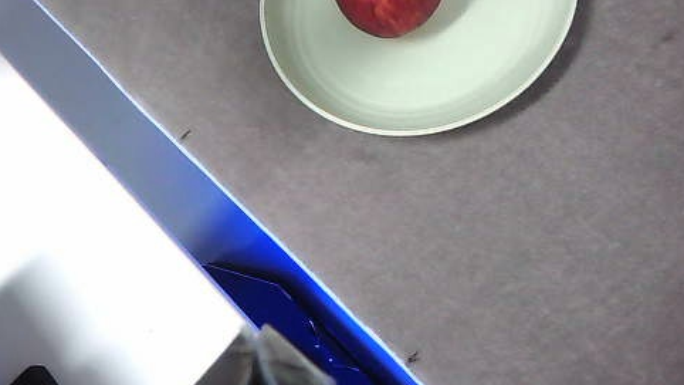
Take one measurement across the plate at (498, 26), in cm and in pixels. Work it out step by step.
Physical span ≈ 20.1 cm
Opposite edges: (260, 9), (574, 9)
Apparent span = 574 − 260 = 314 px
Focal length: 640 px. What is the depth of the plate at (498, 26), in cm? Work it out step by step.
Distance from the camera = focal length × physical span / apparent span = 640 × 20.1 / 314 = 41.0 cm
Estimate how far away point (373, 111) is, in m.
0.424
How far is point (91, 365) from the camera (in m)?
0.435
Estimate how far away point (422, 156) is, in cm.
41.5
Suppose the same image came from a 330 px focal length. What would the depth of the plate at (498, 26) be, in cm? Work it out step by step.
Distance from the camera = focal length × physical span / apparent span = 330 × 20.1 / 314 = 21.1 cm
